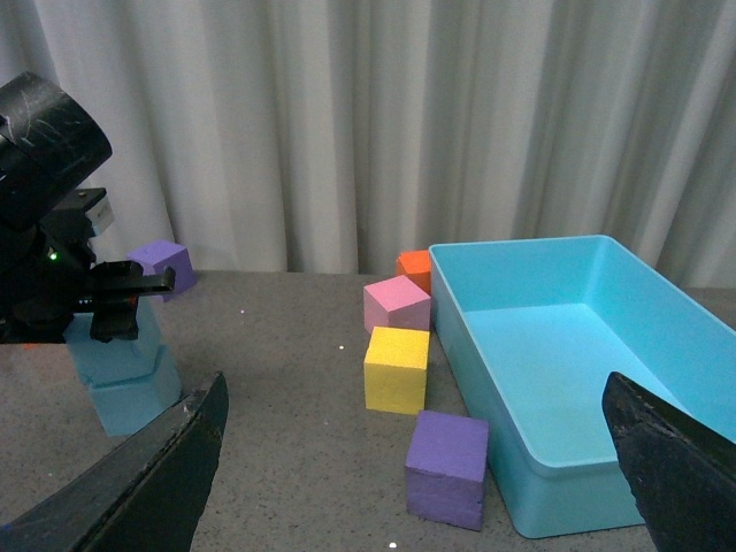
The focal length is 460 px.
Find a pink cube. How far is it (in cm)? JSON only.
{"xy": [395, 304], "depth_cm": 50.9}
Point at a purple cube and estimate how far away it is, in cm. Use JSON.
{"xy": [445, 459], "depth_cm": 33.4}
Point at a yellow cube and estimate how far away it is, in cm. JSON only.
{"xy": [395, 367], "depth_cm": 41.7}
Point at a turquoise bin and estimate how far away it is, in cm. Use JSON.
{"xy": [537, 319], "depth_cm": 58.1}
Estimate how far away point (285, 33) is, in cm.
55.7
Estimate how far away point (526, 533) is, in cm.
33.5
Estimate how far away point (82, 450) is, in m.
0.417
